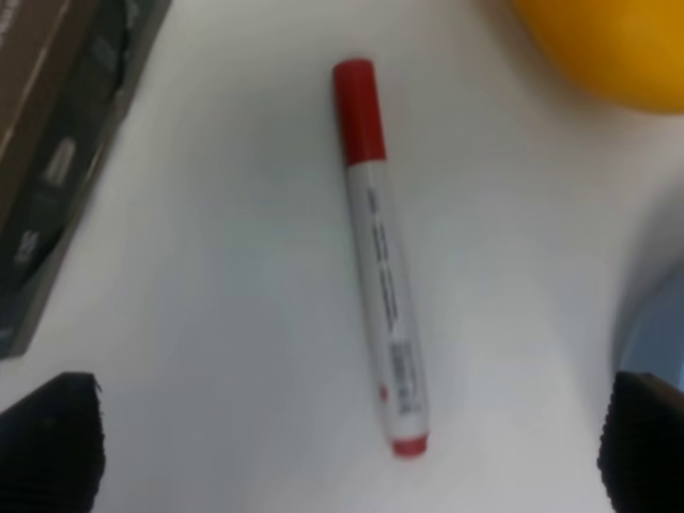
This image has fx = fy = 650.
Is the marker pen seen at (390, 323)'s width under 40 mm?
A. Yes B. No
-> A
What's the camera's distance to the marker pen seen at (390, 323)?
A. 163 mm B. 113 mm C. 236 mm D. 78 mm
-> C
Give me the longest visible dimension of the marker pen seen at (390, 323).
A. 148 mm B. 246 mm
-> A
